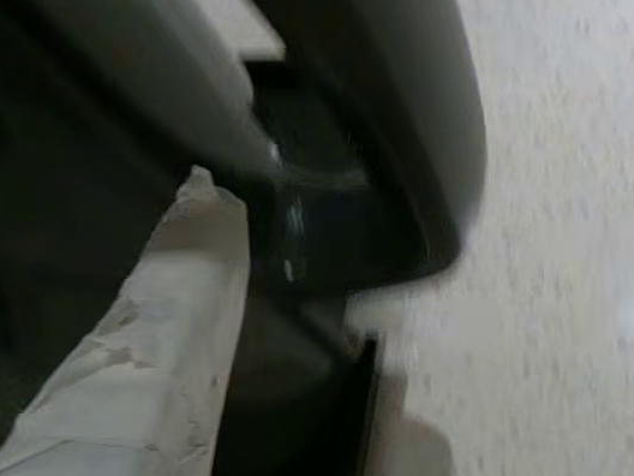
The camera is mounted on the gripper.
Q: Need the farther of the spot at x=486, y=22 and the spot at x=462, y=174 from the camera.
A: The spot at x=486, y=22, I'd say.
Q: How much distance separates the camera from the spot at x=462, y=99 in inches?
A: 5in, roughly.
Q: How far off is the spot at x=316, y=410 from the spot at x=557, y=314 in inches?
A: Close to 3in.
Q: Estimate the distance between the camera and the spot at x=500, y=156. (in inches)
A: The camera is 11in from the spot at x=500, y=156.
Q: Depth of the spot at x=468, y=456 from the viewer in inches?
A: Depth: 10in.
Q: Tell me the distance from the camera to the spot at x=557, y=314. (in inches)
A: Somewhere near 10in.
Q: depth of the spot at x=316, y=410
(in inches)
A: Looks like 10in.
